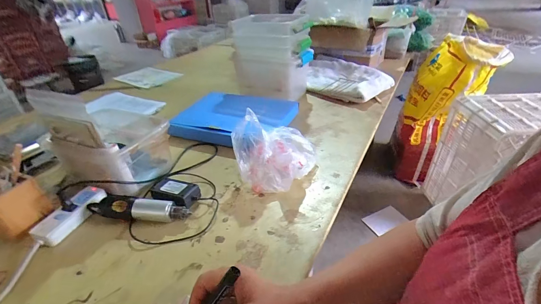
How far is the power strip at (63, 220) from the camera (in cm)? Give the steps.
Endpoints: (38, 241), (104, 190)
Actual span ≈ 16.2 cm
Span in pixels = √((104 - 38)² + (241 - 190)²) = 83 px
Focal length ≈ 270 px
Distance = focal length · actual span / span in pixels = 270 · 16.2 / 83 = 52.7 cm
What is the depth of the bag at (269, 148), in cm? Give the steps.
Endpoints: (233, 130), (306, 175)
Actual span ≈ 18.2 cm
Span in pixels = √((306 - 233)² + (175 - 130)²) = 86 px
Distance = focal length · actual span / span in pixels = 270 · 18.2 / 86 = 57.1 cm
